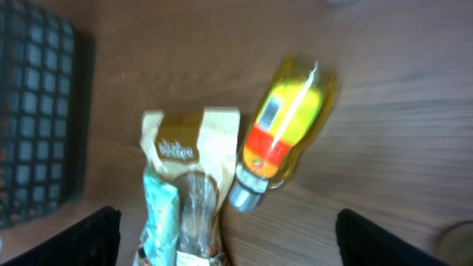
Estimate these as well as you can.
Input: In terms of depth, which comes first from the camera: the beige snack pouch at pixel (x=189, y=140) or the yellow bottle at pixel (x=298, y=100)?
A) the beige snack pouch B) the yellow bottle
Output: B
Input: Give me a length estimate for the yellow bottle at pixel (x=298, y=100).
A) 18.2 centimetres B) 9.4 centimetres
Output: A
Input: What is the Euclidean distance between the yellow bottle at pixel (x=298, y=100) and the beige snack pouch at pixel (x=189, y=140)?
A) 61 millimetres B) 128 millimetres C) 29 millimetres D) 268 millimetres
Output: B
